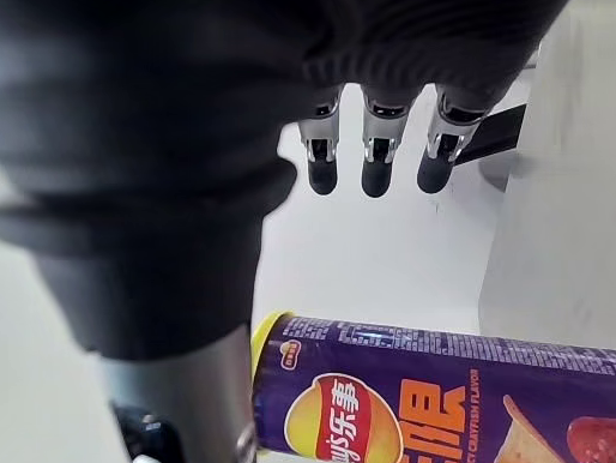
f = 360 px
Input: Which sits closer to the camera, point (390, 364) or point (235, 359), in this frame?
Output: point (235, 359)
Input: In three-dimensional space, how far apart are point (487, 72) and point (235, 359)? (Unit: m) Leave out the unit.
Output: 0.08
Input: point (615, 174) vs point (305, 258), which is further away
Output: point (305, 258)
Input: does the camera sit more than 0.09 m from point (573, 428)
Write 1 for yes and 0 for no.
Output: 1
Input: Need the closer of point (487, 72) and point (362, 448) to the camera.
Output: point (487, 72)
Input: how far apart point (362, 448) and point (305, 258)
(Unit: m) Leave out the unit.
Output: 0.66
